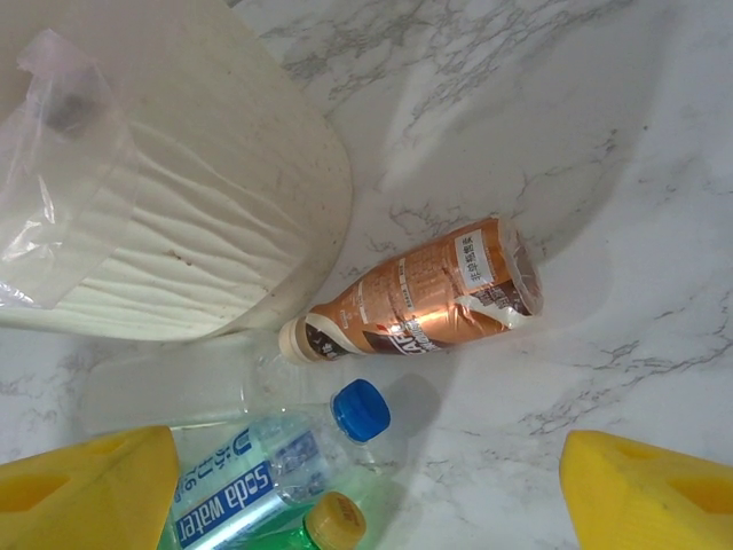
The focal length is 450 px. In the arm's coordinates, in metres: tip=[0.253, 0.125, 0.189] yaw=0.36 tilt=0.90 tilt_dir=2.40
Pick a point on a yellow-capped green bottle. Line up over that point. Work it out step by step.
Yellow-capped green bottle: at (332, 520)
Spot straight below the gripper: (536, 446)
Offset right in the picture ≈ -0.099 m
Offset up in the picture ≈ -0.038 m
Picture right, in the arm's axes = (cos(yaw), sin(yaw)) = (cos(0.36), sin(0.36)) = (0.936, 0.352)
Picture up, in the arm's axes = (-sin(yaw), cos(yaw)) = (-0.352, 0.936)
Move = offset right × picture right + offset up × picture up = -0.099 × (0.936, 0.352) + (-0.038) × (-0.352, 0.936) = (-0.079, -0.070) m
Target = tip + move = (0.253, 0.125) + (-0.079, -0.070) = (0.174, 0.055) m
Distance to move = √((-0.079)² + (-0.070)²) = 0.106 m
Already lined up (within 0.02 m)? 0.106 ≥ 0.02, so no
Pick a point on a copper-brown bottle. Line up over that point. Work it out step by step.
Copper-brown bottle: at (430, 299)
Spot straight below the gripper: (536, 446)
Offset right in the picture ≈ -0.032 m
Offset up in the picture ≈ 0.070 m
Picture right, in the arm's axes = (cos(yaw), sin(yaw)) = (cos(0.36), sin(0.36)) = (0.936, 0.352)
Picture up, in the arm's axes = (-sin(yaw), cos(yaw)) = (-0.352, 0.936)
Move = offset right × picture right + offset up × picture up = -0.032 × (0.936, 0.352) + 0.070 × (-0.352, 0.936) = (-0.055, 0.054) m
Target = tip + move = (0.253, 0.125) + (-0.055, 0.054) = (0.198, 0.179) m
Distance to move = √((-0.055)² + 0.054²) = 0.077 m
Already lined up (within 0.02 m)? 0.077 ≥ 0.02, so no
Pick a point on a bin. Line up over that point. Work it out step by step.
Bin: at (172, 229)
Spot straight below the gripper: (536, 446)
Offset right in the picture ≈ -0.128 m
Offset up in the picture ≈ 0.096 m
Picture right, in the arm's axes = (cos(yaw), sin(yaw)) = (cos(0.36), sin(0.36)) = (0.936, 0.352)
Picture up, in the arm's axes = (-sin(yaw), cos(yaw)) = (-0.352, 0.936)
Move = offset right × picture right + offset up × picture up = -0.128 × (0.936, 0.352) + 0.096 × (-0.352, 0.936) = (-0.154, 0.045) m
Target = tip + move = (0.253, 0.125) + (-0.154, 0.045) = (0.099, 0.170) m
Distance to move = √((-0.154)² + 0.045²) = 0.160 m
Already lined up (within 0.02 m)? 0.160 ≥ 0.02, so no
